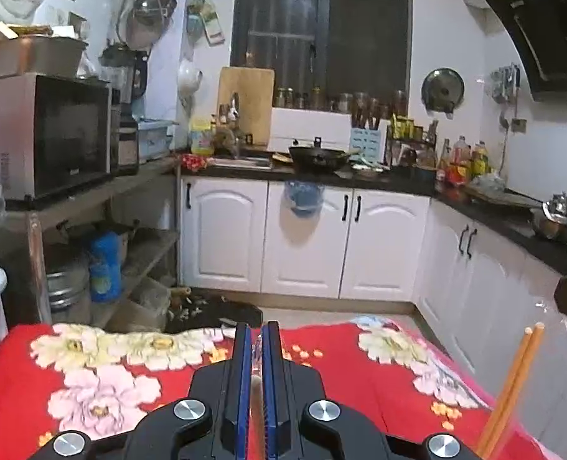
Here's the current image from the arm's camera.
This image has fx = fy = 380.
Let me know the depth of point (483, 107). Use meters. Reply in plain English.
The camera is separated from point (483, 107) by 2.15 m.

From this vantage point, how far off is point (339, 76) in meters? Reply in plain English.
Point (339, 76) sits 2.29 m from the camera.

Which is more close to camera, point (406, 15) or point (410, 213)? Reply in plain English.
From the camera's viewpoint, the closer of point (406, 15) and point (410, 213) is point (410, 213).

What distance is point (266, 265) from the camera at in meters? Reply in plain English.
Point (266, 265) appears at a camera distance of 1.91 m.

